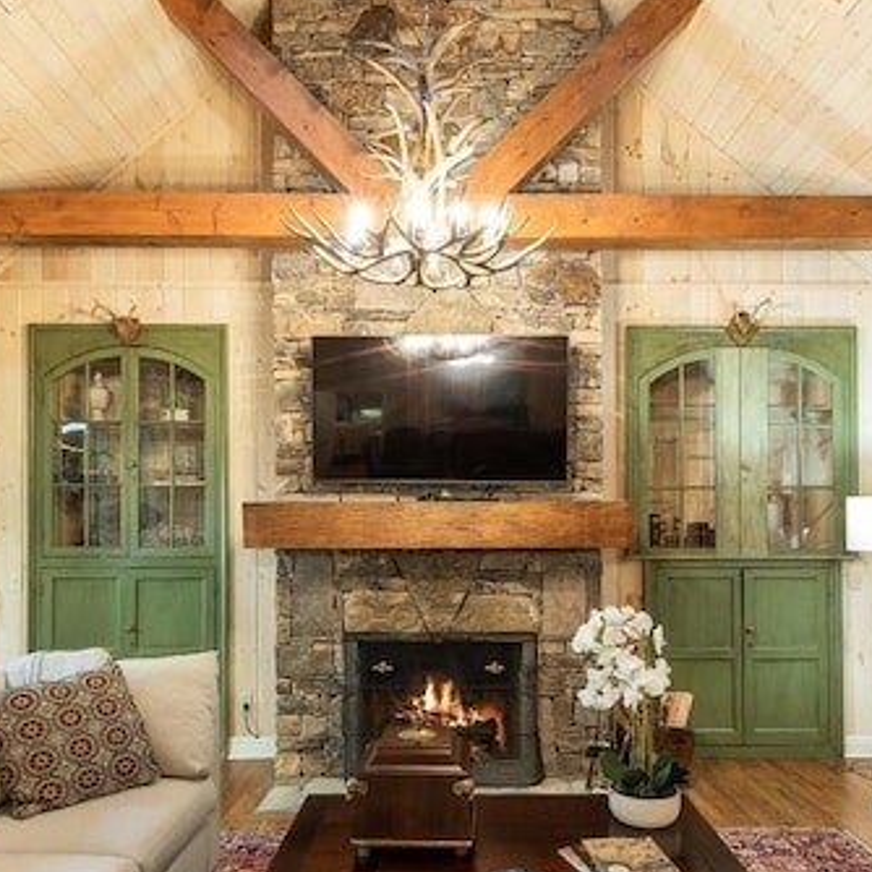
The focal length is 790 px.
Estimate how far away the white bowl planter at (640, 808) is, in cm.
233.2
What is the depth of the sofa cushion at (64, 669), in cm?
291.0
